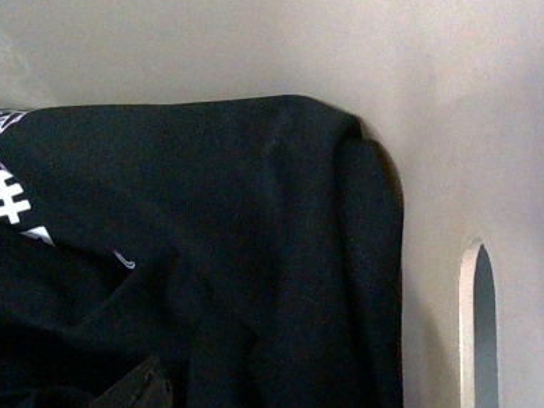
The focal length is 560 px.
Q: How far must the arm move sideways so the gripper is aligned with the black garment at (x=219, y=238)? Tell me briefly.
A: Best guess: 5.3 centimetres to the left.
Q: Would the hand remain short of the black garment at (x=219, y=238) following a 20 centimetres forward move along its axis? Reply YES or NO.
A: NO
